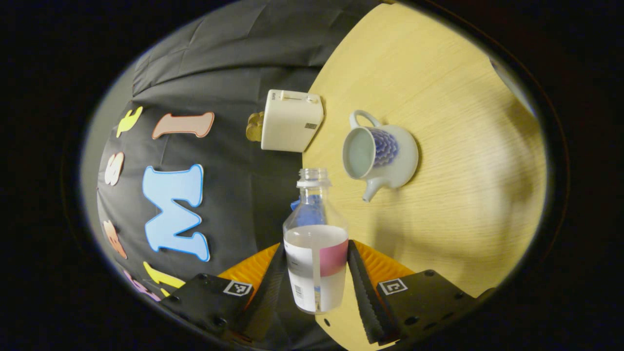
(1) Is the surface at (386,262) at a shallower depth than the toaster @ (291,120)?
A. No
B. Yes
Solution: B
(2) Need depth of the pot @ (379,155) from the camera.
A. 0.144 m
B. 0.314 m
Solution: A
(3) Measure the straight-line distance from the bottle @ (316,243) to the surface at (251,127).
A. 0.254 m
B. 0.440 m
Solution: B
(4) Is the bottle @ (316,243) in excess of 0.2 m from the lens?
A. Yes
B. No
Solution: B
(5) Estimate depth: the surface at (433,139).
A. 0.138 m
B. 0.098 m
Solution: A
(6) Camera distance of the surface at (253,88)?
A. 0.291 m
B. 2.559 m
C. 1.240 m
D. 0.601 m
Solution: D
